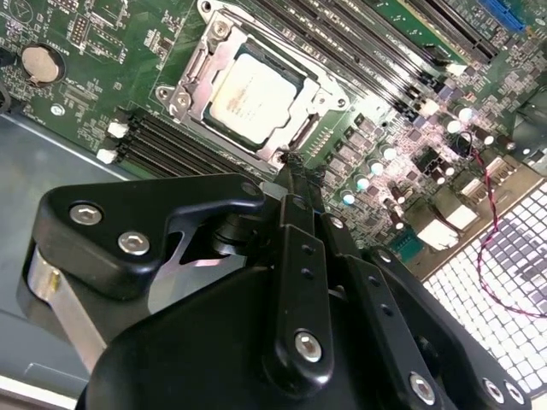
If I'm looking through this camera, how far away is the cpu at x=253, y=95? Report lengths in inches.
The depth is 7.8 inches.
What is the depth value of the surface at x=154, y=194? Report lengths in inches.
3.5 inches from the camera.
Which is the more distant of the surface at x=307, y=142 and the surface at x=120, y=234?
That's the surface at x=307, y=142.
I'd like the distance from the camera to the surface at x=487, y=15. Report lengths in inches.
The depth is 7.2 inches.
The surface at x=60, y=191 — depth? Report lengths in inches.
Maybe 2.9 inches.
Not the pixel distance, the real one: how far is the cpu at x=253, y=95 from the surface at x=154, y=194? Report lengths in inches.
It's about 5.0 inches.
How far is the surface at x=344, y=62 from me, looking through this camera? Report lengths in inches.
Its depth is about 7.7 inches.
